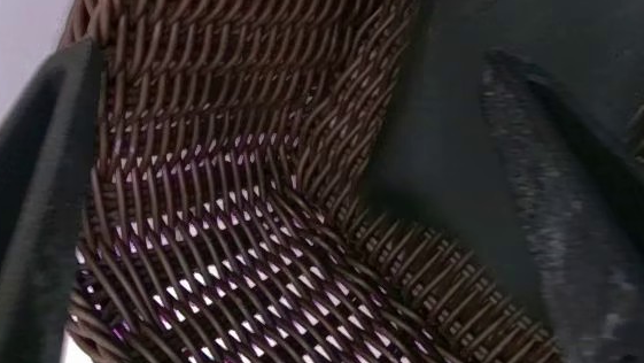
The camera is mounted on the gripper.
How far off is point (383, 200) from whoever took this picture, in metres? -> Around 0.252 m
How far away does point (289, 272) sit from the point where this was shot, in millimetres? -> Around 262 mm
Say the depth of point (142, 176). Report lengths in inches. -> Around 8.9 in
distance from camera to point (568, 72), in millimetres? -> Around 195 mm
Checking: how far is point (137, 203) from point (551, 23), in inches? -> Around 5.2 in
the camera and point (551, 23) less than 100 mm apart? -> No
